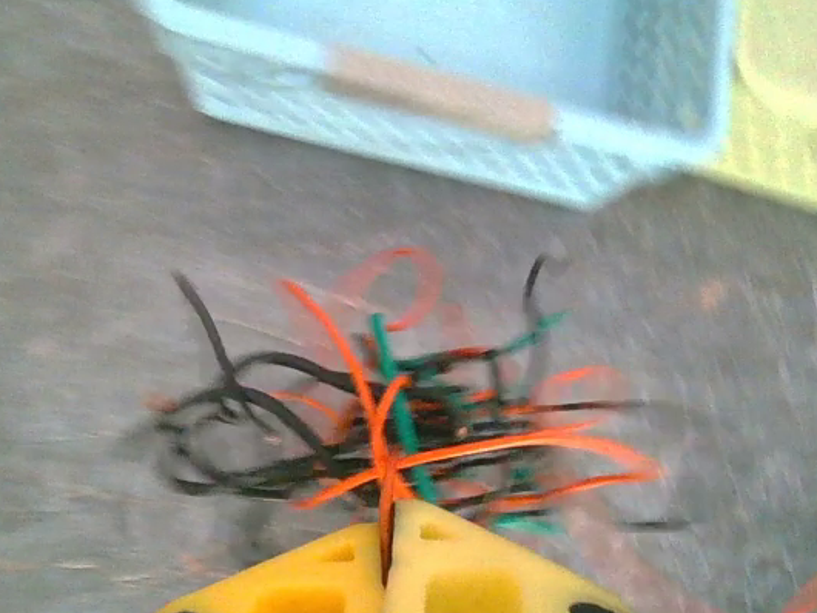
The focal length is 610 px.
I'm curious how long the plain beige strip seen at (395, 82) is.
76 millimeters.
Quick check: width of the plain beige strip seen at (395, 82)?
14 millimeters.
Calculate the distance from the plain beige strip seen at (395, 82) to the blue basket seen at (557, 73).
142 millimeters.
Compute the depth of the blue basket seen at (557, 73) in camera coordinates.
304 millimeters.
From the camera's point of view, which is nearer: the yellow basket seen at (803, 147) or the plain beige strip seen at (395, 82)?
The plain beige strip.
